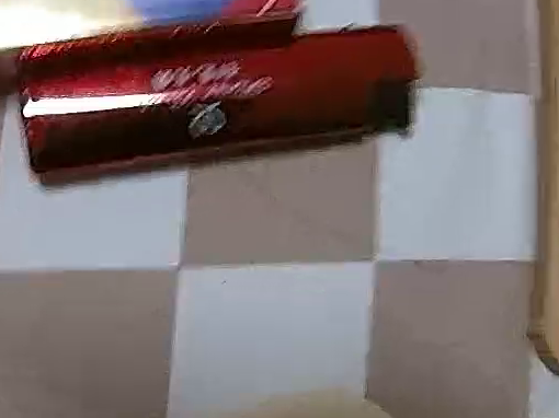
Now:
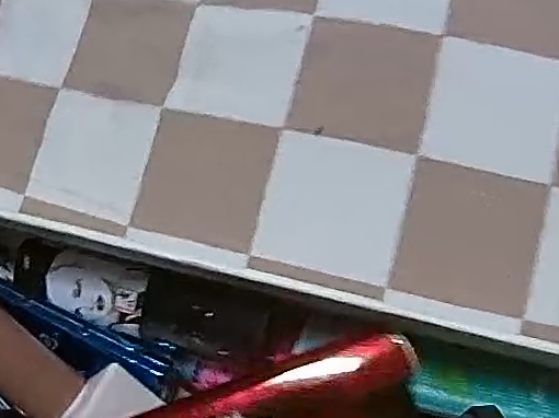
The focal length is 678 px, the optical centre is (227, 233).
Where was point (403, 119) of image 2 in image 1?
out of view
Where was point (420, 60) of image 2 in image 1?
out of view
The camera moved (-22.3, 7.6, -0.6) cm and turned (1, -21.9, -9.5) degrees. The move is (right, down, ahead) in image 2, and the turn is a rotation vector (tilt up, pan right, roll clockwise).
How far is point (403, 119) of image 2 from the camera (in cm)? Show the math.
In image 1: out of view, so can't triangulate
Depth ~ 18.9 cm
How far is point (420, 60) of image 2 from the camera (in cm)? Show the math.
In image 1: out of view, so can't triangulate
Depth ~ 19.0 cm
